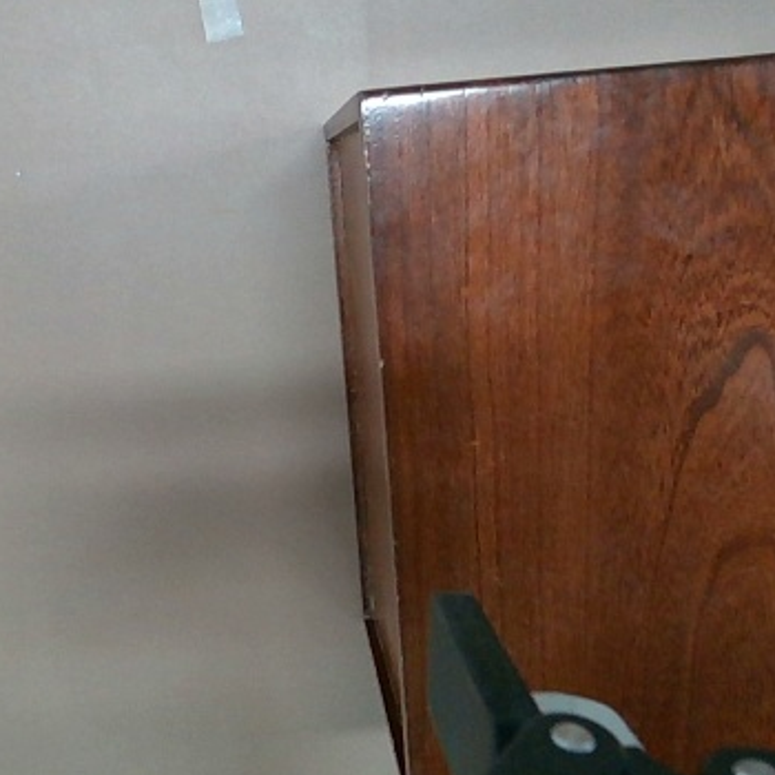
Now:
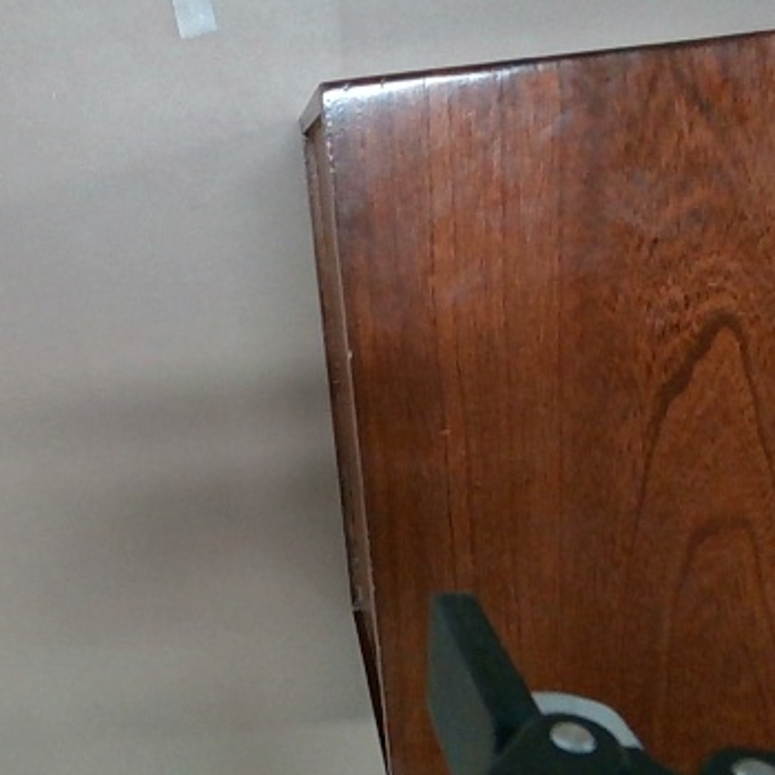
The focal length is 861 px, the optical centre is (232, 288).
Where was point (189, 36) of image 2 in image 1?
[215, 40]
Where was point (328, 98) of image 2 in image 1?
[367, 106]
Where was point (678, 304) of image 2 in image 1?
[710, 321]
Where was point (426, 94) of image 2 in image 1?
[465, 104]
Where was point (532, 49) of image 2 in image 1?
[566, 63]
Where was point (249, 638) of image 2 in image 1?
[258, 645]
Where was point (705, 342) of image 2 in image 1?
[736, 359]
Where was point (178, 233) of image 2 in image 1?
[199, 237]
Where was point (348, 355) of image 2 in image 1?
[379, 364]
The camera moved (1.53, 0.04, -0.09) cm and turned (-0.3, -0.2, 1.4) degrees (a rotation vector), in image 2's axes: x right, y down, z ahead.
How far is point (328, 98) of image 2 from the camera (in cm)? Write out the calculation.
Match in image 1: (367, 106)
Lens distortion: small
Corrected for the turn = (367, 106) rotated by (0.3, 0.2, -1.4) degrees = (366, 98)
Shift in x = 366 − 328 = 38 px
Pixels from centre = 366 − 232 = 134 px
Depth = (focal length × move right − pixels from centre × move ahead) ÷ shift = (861 × 1.53 − 134 × (-0.09)) ÷ 38 = (1317.33 − (-12.06)) ÷ 38 = 1329.39 ÷ 38 = 35.0 cm
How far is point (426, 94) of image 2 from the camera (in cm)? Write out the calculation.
Match in image 1: (465, 104)
Lens distortion: small
Corrected for the turn = (465, 104) rotated by (0.3, 0.2, -1.4) degrees = (464, 93)
Shift in x = 464 − 426 = 38 px
Pixels from centre = 464 − 232 = 232 px
Depth = (focal length × move right − pixels from centre × move ahead) ÷ shift = (861 × 1.53 − 232 × (-0.09)) ÷ 38 = (1317.33 − (-20.88)) ÷ 38 = 1338.21 ÷ 38 = 35.2 cm
